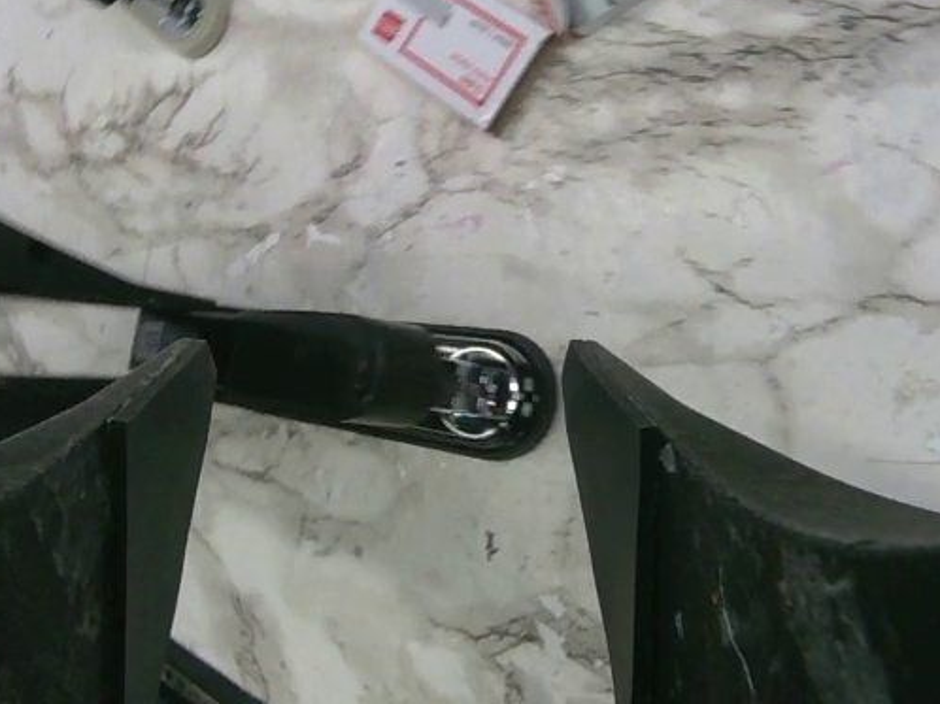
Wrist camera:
For alignment with the white-and-red box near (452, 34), the direction of travel is right.
Measured along the approach axis, the fingertips are short of the white-and-red box by 6 inches.
